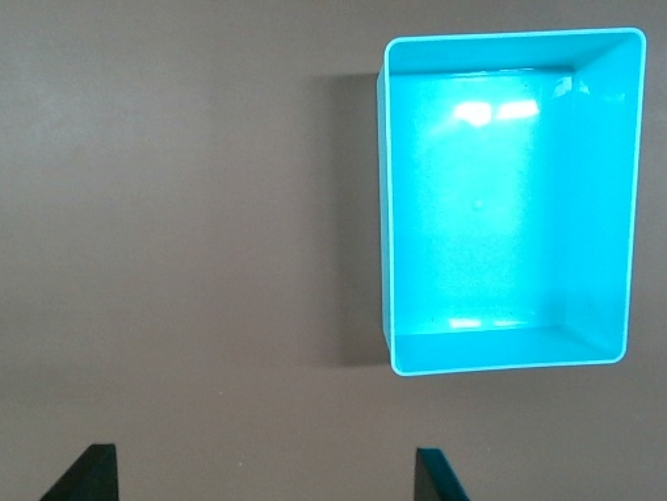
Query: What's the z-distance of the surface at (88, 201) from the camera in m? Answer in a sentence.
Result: The surface at (88, 201) appears at a camera distance of 0.565 m.
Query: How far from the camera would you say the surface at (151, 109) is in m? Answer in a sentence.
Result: The camera sees the surface at (151, 109) at a depth of 0.558 m.
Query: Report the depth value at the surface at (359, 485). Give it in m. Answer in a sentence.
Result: The estimated depth of the surface at (359, 485) from the camera is 0.638 m.
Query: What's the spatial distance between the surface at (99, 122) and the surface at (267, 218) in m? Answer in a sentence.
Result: As the crow flies, the surface at (99, 122) to the surface at (267, 218) is 0.214 m.
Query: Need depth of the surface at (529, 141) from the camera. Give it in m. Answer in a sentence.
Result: In camera coordinates, the surface at (529, 141) has a depth of 0.600 m.
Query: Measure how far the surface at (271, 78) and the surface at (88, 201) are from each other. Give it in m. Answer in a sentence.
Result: The estimated distance from the surface at (88, 201) to the surface at (271, 78) is 0.249 m.
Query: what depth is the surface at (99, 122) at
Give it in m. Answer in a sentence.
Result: The camera sees the surface at (99, 122) at a depth of 0.555 m.
